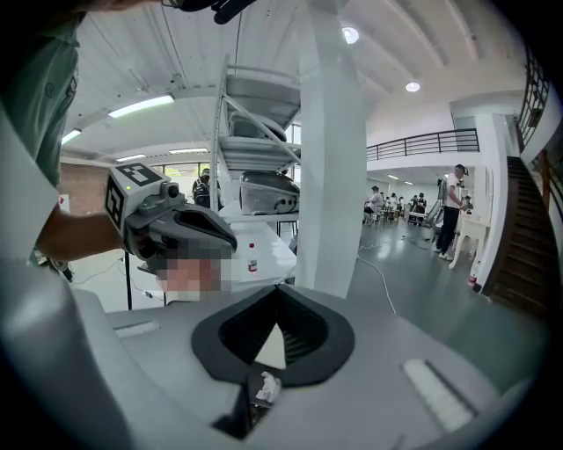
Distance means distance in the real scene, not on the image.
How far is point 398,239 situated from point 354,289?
2.389m

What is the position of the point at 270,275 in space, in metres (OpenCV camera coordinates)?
(-0.067, 0.379, 0.882)

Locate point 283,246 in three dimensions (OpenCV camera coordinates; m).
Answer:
(0.037, 0.268, 1.385)

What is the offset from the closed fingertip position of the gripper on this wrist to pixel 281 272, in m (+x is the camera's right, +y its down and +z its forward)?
(0.014, 0.317, 0.821)

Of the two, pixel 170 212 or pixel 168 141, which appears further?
pixel 168 141

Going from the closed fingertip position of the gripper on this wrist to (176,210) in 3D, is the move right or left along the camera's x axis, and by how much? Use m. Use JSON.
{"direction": "left", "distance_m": 0.144}

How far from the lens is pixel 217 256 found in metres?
0.148

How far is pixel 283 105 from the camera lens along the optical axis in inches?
34.63

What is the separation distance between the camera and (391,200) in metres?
4.679

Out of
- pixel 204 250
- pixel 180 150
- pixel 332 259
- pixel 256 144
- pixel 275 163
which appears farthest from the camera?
pixel 180 150

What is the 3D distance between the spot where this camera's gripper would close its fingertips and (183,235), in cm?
11.2

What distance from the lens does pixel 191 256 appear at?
0.463 ft

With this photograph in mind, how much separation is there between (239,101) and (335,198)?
102.3 cm

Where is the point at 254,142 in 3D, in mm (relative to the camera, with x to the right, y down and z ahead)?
(-142, -437, 669)

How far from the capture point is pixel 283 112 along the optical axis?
98.6cm

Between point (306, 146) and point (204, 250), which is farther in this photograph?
point (306, 146)

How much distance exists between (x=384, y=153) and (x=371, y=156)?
811mm

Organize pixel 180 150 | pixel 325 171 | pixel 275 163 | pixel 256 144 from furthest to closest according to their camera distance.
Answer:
pixel 180 150 > pixel 275 163 > pixel 256 144 > pixel 325 171

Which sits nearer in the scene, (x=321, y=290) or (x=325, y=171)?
(x=325, y=171)

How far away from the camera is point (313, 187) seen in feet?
1.824

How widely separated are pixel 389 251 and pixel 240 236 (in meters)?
2.446

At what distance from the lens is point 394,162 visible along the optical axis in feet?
14.735

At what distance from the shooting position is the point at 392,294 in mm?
975

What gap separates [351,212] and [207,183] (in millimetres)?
2242

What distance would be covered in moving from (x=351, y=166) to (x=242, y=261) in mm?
998

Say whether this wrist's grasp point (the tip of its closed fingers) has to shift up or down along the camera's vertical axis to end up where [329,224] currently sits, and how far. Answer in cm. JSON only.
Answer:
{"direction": "up", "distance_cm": 3.9}

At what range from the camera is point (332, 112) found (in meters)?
0.436
